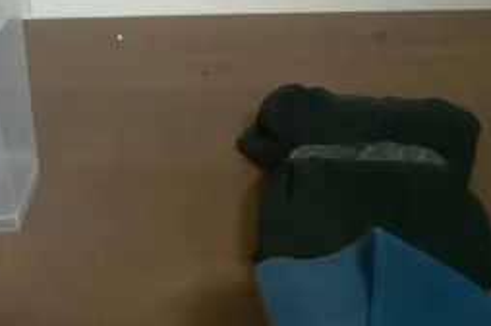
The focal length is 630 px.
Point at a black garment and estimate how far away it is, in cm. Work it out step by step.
Position in the image: (308, 116)
Edges: (253, 124), (477, 142)
Apparent span = sqrt((477 - 253)^2 + (142 - 124)^2) = 225 px
Physical span ≈ 14.0 cm
Depth = focal length * physical span / apparent span = 630 * 14.0 / 225 = 39.2 cm
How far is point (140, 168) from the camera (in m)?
0.415
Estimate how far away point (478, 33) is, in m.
0.569
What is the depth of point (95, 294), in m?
0.323
